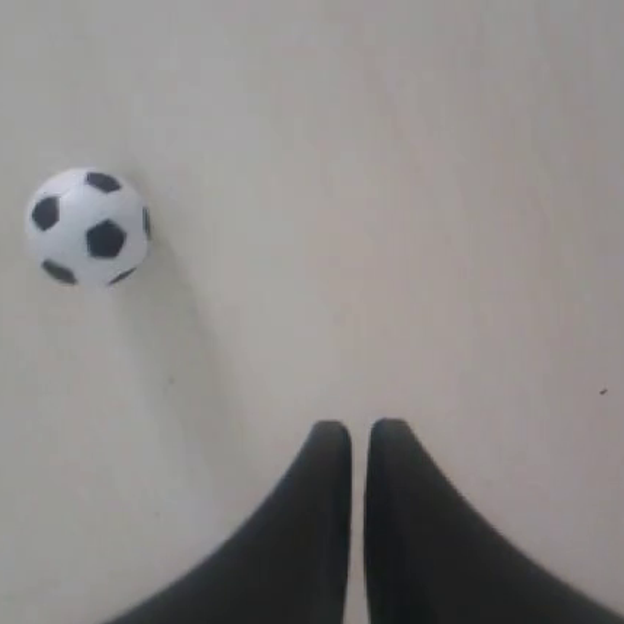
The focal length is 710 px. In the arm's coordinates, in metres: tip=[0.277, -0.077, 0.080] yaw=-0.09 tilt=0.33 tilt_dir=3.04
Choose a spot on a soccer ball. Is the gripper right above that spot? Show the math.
Soccer ball: at (86, 227)
Going straight down, the gripper lands at: (475, 317)
Error right in the image ≈ -0.105 m
Error up in the image ≈ 0.025 m
Image right, in the arm's axes = (cos(yaw), sin(yaw)) = (cos(-0.09), sin(-0.09)) = (0.996, -0.090)
Image up, in the arm's axes = (-sin(yaw), cos(yaw)) = (0.090, 0.996)
Move = error right × image right + error up × image up = -0.105 × (0.996, -0.090) + 0.025 × (0.090, 0.996) = (-0.102, 0.034) m
Target = tip + move = (0.277, -0.077) + (-0.102, 0.034) = (0.175, -0.043) m
Length of the move = √((-0.102)² + 0.034²) = 0.108 m
Lined up (within 0.02 m)? 0.108 ≥ 0.02, so no
